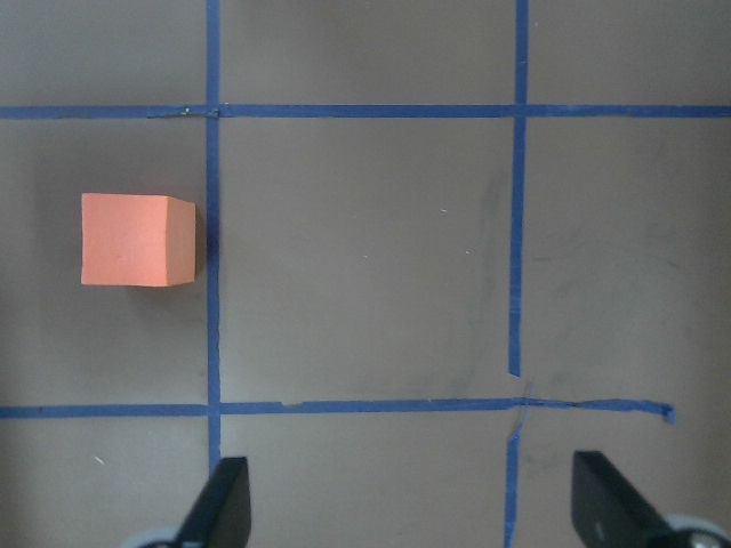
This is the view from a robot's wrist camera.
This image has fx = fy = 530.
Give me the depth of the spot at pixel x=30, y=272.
roughly 0.42 meters
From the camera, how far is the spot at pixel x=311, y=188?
roughly 0.42 meters
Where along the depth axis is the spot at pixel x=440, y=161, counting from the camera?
roughly 0.42 meters
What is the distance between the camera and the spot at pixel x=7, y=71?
roughly 0.41 meters
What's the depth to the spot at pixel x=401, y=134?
roughly 0.42 meters
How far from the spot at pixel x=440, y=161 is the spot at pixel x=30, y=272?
roughly 0.34 meters
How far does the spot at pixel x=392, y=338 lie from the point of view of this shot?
roughly 0.43 meters
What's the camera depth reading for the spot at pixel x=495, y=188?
roughly 0.43 meters
